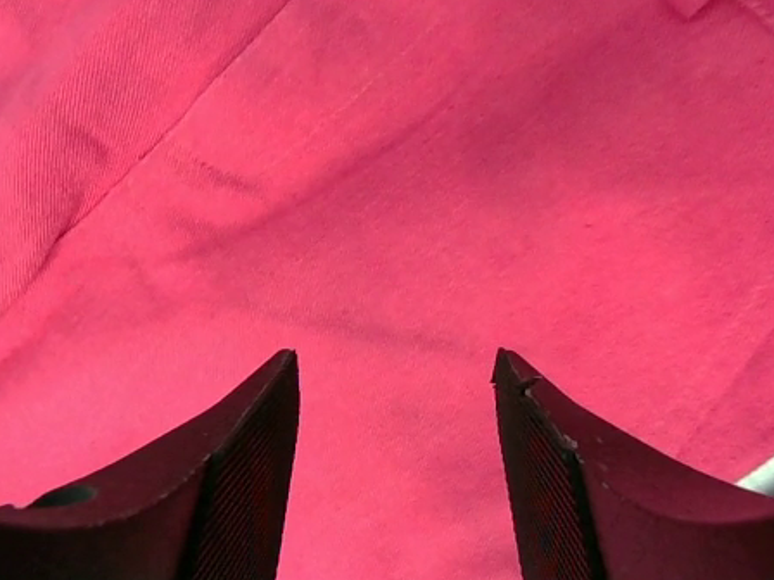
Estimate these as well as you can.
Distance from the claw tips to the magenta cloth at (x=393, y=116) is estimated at 10 centimetres.
